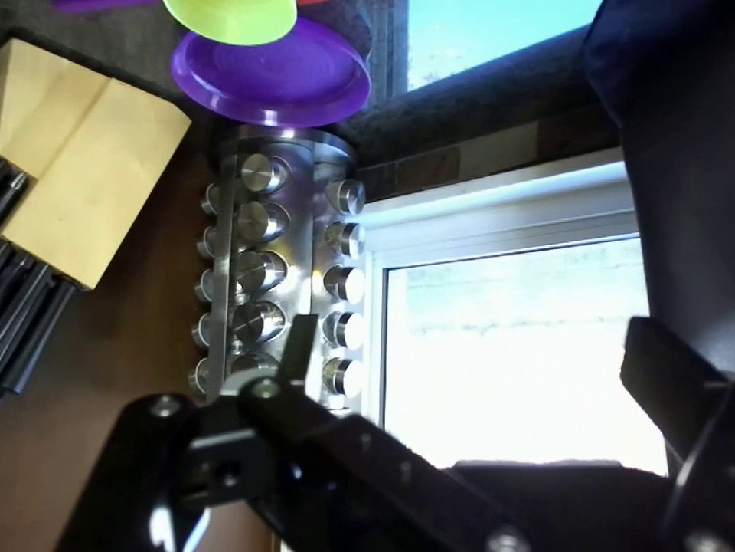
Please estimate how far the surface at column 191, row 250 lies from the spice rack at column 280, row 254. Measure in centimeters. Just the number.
17.1
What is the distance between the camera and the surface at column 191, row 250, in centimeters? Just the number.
75.7
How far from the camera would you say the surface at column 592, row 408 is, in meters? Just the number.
0.620
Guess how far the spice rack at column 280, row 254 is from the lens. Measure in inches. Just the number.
25.8
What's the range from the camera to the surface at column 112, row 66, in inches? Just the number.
22.5
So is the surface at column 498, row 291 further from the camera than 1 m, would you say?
no
